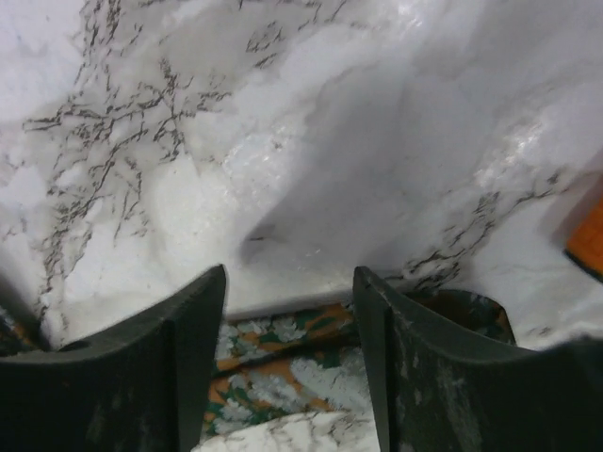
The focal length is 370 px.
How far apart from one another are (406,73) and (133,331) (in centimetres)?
11.0

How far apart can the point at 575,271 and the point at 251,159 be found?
12.5 cm

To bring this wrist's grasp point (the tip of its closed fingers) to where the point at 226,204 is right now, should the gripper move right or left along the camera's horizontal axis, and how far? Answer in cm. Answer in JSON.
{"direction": "left", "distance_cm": 2.6}

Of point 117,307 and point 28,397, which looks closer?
point 28,397

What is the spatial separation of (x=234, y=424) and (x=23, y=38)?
19.3 cm

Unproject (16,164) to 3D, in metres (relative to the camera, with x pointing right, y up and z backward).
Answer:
(-0.135, 0.030, -0.170)

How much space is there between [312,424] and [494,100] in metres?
0.168

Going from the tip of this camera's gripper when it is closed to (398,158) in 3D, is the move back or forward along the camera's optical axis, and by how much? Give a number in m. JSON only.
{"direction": "back", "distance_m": 0.019}

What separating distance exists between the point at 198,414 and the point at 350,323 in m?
0.068

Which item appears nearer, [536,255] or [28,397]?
[28,397]

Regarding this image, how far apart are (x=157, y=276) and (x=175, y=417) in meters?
0.094

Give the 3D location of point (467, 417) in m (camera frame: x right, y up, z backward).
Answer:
(0.025, -0.029, -0.055)

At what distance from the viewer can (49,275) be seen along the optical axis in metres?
0.193

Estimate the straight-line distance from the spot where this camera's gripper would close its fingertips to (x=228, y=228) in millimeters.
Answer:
34

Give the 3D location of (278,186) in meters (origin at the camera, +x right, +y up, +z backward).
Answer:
(-0.010, 0.016, -0.144)

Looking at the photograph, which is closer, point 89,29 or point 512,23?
point 512,23

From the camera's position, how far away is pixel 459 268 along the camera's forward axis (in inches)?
5.50

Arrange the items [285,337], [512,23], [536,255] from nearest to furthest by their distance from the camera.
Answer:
[512,23], [536,255], [285,337]

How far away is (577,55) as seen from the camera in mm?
107

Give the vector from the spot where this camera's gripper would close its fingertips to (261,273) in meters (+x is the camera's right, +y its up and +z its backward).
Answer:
(-0.013, 0.000, -0.012)

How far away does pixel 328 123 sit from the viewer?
13.1 cm

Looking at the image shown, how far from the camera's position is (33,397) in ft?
0.162

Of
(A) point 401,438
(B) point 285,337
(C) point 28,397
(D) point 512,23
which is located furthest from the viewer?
(B) point 285,337

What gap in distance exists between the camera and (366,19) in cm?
11.6

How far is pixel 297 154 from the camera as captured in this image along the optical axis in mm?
138

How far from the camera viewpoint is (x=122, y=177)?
6.28 inches

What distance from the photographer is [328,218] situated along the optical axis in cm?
14.5
